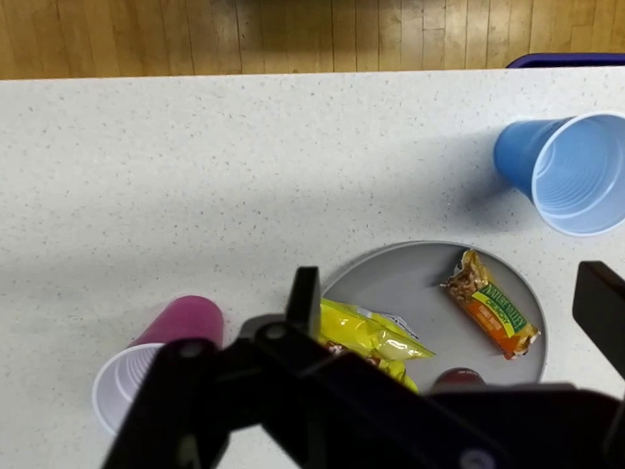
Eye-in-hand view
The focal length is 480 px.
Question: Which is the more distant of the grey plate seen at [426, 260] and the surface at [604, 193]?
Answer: The grey plate seen at [426, 260].

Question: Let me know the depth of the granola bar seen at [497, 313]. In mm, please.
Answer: 450 millimetres.

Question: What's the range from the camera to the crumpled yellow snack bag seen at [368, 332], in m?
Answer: 0.416 metres.

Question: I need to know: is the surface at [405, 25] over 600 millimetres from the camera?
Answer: Yes.

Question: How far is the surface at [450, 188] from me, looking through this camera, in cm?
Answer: 44.1 centimetres.

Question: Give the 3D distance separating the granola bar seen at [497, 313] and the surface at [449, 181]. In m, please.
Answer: 0.138 metres.

